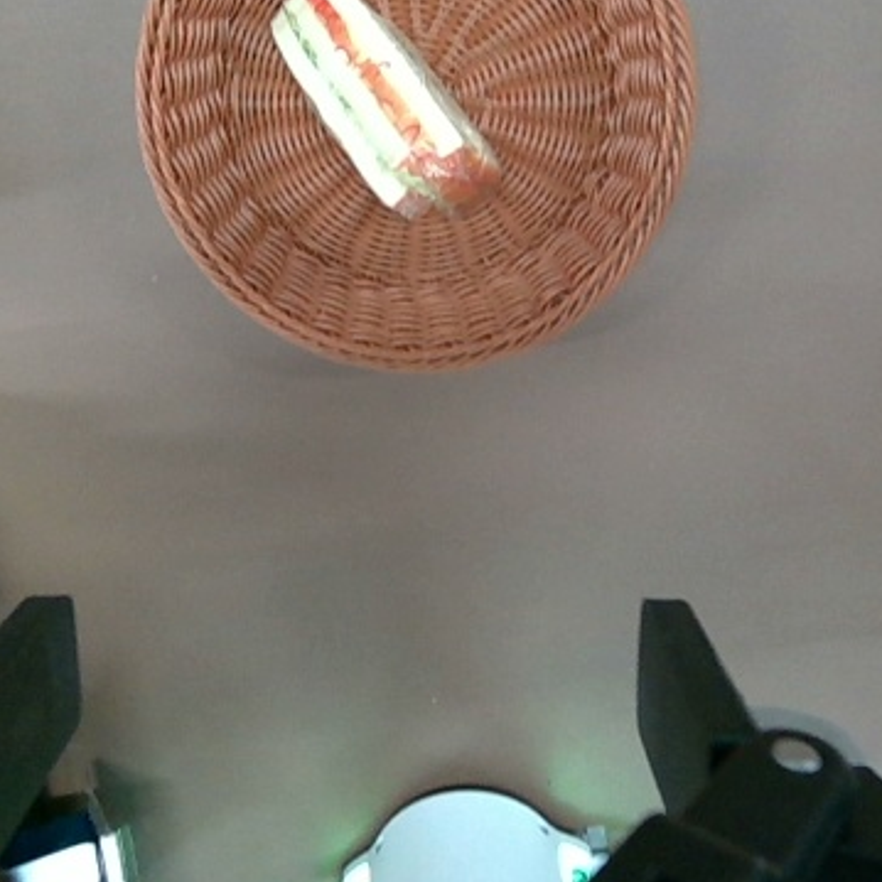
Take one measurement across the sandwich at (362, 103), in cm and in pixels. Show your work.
True size: about 5.6 cm
Edge pixels: (329, 129), (421, 59)
Size in pixels = sqrt((421 - 329)^2 + (129 - 59)^2) = 116 px
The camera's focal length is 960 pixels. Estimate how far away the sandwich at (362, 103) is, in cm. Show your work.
Distance from the camera = focal length * true size / size in pixels = 960 * 5.6 / 116 = 46.3 cm
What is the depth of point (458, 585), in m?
0.651
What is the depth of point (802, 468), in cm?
62.3
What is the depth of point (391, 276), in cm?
57.1
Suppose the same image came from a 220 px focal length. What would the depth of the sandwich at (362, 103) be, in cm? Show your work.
Distance from the camera = focal length * true size / size in pixels = 220 * 5.6 / 116 = 10.6 cm
